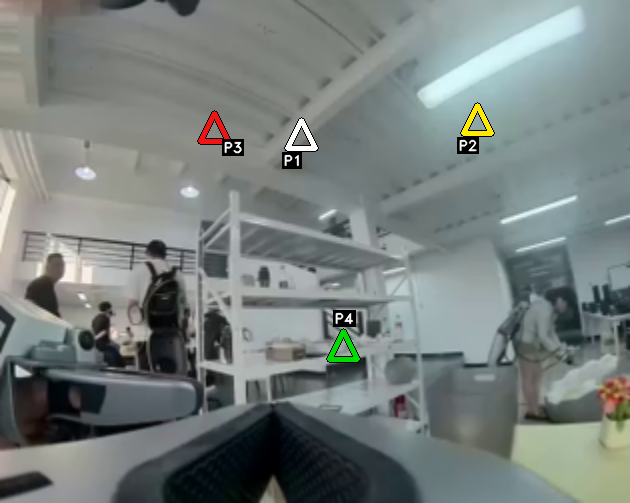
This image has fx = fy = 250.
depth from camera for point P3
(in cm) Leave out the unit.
209
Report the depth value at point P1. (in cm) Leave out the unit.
205
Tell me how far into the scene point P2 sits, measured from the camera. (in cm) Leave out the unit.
224
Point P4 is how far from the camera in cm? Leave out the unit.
185
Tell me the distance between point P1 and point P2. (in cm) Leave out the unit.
177
